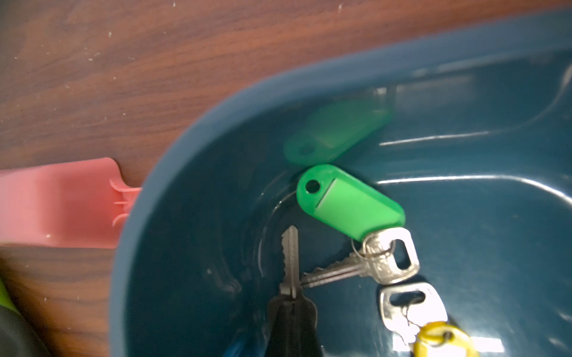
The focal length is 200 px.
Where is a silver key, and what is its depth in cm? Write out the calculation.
Position in the image: (374, 263)
Edges: (301, 279), (414, 249)
Apparent size = sqrt((414 - 301)^2 + (279 - 249)^2) = 117 px
Physical size ≈ 5.2 cm
Distance from the camera = focal length * physical size / apparent size = 200 * 5.2 / 117 = 8.9 cm
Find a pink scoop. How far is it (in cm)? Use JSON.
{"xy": [66, 205], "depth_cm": 10.2}
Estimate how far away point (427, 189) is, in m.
0.084
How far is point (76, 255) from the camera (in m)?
0.132
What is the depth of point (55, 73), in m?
0.132
